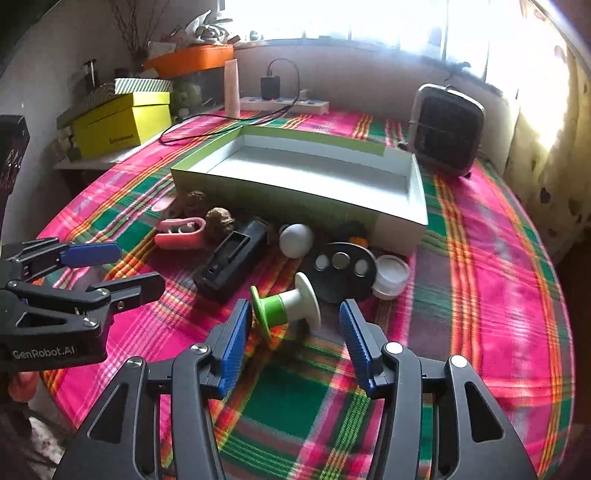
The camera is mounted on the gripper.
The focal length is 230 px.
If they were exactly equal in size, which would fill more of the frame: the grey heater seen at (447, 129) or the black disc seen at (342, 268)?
the black disc
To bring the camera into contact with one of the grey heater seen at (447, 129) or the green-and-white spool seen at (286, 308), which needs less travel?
the green-and-white spool
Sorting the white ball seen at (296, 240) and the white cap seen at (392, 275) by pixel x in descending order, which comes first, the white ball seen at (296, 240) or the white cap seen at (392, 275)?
the white cap
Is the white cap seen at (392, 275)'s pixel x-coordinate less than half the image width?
no
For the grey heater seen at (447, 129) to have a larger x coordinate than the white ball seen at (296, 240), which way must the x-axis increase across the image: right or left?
right
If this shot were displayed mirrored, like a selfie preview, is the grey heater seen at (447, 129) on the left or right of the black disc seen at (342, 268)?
left
